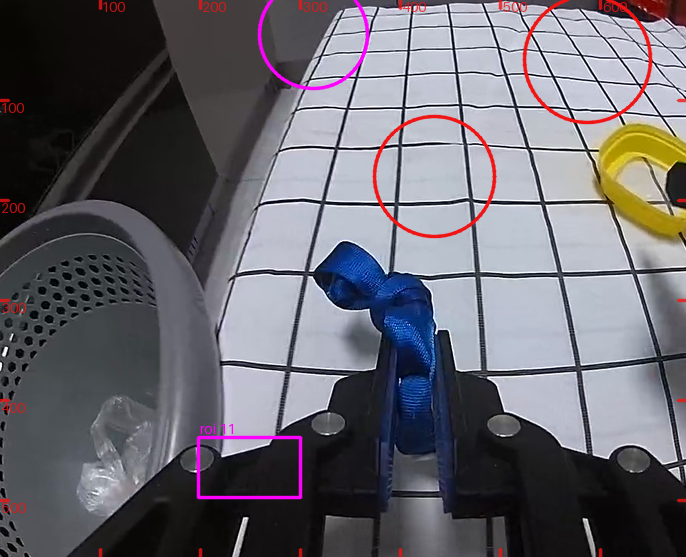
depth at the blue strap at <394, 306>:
12 centimetres.
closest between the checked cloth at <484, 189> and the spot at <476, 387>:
The spot at <476, 387>.
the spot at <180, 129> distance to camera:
66 centimetres.
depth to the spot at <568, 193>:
20 centimetres.
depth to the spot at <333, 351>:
17 centimetres.
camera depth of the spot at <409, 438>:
11 centimetres.
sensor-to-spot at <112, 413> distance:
33 centimetres.
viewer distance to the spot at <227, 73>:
80 centimetres.
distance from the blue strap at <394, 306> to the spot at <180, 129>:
67 centimetres.
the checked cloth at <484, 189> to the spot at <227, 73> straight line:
78 centimetres.
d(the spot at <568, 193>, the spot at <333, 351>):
15 centimetres.
